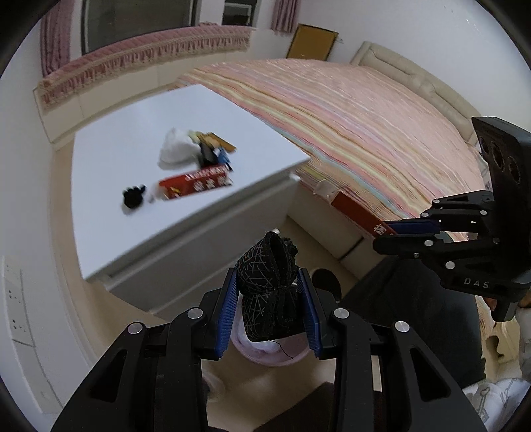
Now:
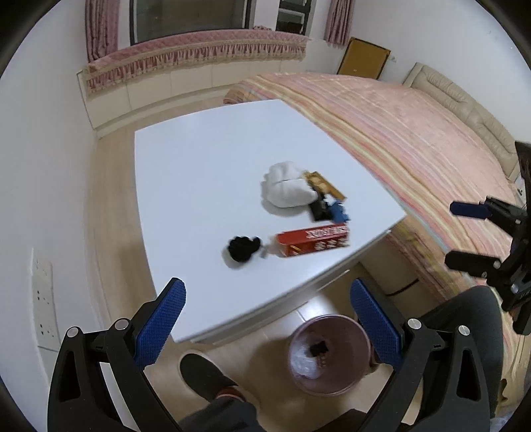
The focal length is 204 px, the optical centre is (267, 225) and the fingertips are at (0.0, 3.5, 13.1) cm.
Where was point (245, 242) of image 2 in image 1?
[135, 191]
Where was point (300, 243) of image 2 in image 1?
[179, 184]
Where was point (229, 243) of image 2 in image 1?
[123, 195]
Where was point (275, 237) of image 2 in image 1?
[159, 184]
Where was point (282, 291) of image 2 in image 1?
[161, 229]
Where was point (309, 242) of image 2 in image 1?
[186, 183]
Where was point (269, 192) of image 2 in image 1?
[163, 153]
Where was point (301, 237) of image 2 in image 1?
[179, 180]
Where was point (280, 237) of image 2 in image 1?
[161, 182]
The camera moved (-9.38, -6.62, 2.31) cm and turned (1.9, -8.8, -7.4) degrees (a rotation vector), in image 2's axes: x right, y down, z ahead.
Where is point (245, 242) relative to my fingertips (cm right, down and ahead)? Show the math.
In image 1: (135, 191)
Lens distortion: too large to triangulate
Depth ≈ 19.4 cm
Right of the camera = (x - centre x) × depth / focal length = (245 - 267) × 19.4 / 204 = -2.1 cm
Down from the camera = (y - centre y) × depth / focal length = (242 - 225) × 19.4 / 204 = 1.6 cm
From the fingertips = (right, down, depth) - fingertips = (-2.1, 1.6, 19.4) - (0.0, 3.5, 13.1) = (-2.1, -1.9, 6.3) cm
Between the fingers? no
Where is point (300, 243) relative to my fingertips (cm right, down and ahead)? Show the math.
In image 1: (179, 184)
Lens distortion: too large to triangulate
Depth ≈ 20.2 cm
Right of the camera = (x - centre x) × depth / focal length = (300 - 267) × 20.2 / 204 = 3.3 cm
Down from the camera = (y - centre y) × depth / focal length = (243 - 225) × 20.2 / 204 = 1.8 cm
From the fingertips = (right, down, depth) - fingertips = (3.3, 1.8, 20.2) - (0.0, 3.5, 13.1) = (3.3, -1.7, 7.1) cm
Between the fingers? no
